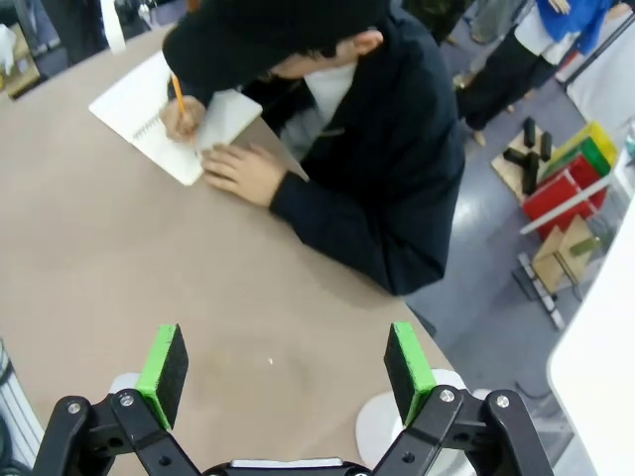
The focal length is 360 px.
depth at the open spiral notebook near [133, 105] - 58.5 cm
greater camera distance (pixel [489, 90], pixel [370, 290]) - pixel [489, 90]
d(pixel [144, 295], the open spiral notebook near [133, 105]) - 36.2 cm
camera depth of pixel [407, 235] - 51.2 cm
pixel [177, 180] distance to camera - 55.9 cm
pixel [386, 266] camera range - 52.7 cm
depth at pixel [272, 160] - 57.5 cm
